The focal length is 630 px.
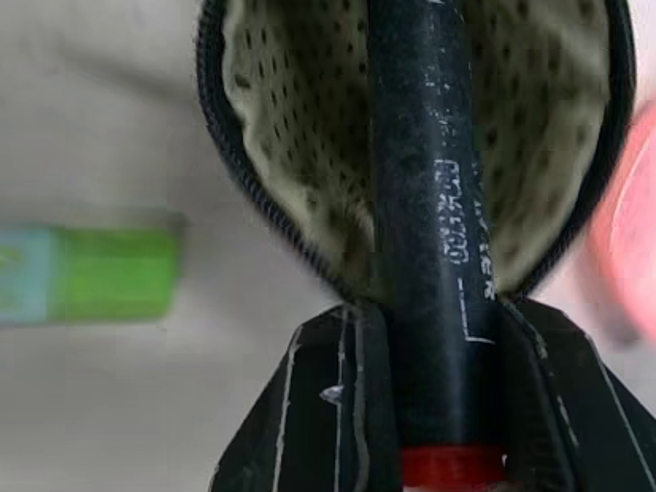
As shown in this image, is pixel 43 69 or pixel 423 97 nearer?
pixel 423 97

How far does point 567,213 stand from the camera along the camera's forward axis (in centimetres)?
12.1

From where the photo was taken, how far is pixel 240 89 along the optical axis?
0.125 meters

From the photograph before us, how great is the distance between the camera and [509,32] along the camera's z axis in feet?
0.442

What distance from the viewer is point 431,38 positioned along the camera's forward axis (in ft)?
0.358

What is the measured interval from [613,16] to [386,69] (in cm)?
4.5

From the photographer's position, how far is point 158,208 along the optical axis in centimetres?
19.1

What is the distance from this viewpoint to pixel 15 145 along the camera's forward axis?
16.6 centimetres

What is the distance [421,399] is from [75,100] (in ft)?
0.442

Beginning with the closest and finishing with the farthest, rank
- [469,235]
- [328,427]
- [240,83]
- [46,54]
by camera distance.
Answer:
[328,427]
[469,235]
[240,83]
[46,54]

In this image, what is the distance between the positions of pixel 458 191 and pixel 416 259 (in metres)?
0.014

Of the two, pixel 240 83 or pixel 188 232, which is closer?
pixel 240 83

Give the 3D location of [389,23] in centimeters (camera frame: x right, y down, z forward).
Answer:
(1.1, -4.0, 11.2)

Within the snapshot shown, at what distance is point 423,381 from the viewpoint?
0.286 feet

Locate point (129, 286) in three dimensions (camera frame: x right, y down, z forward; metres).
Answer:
(-0.057, 0.012, 0.184)

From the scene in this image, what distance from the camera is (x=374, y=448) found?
65mm

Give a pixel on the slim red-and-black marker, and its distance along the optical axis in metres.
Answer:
[426, 191], 0.098 metres
